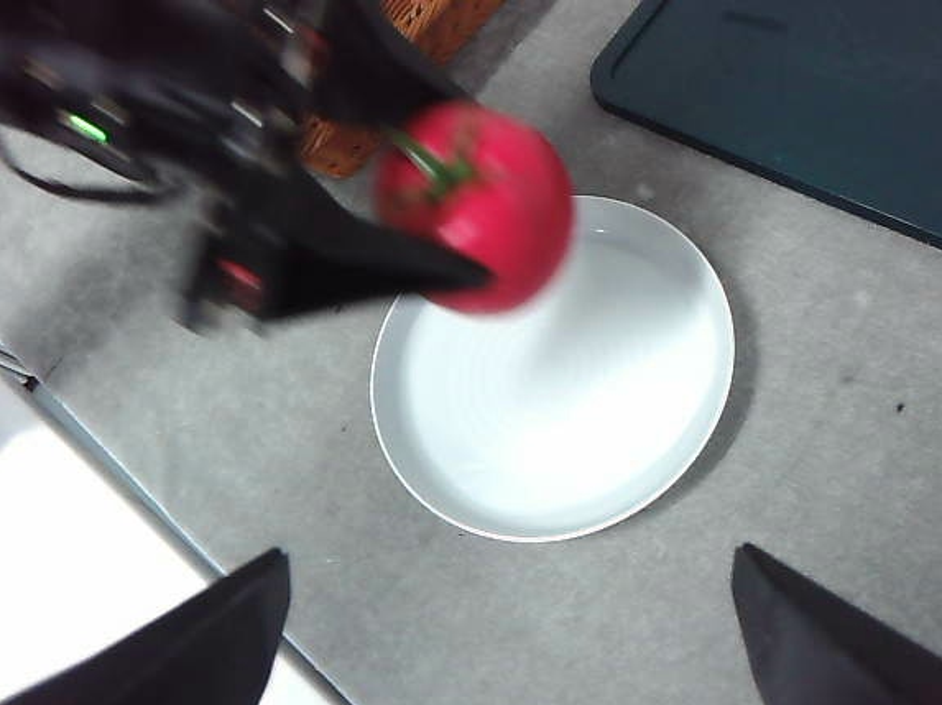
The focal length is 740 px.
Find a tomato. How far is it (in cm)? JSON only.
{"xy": [471, 179], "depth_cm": 23.8}
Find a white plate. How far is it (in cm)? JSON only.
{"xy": [536, 423], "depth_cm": 37.2}
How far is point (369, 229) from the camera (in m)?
0.223
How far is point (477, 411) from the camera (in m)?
0.384
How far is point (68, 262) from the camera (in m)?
0.532
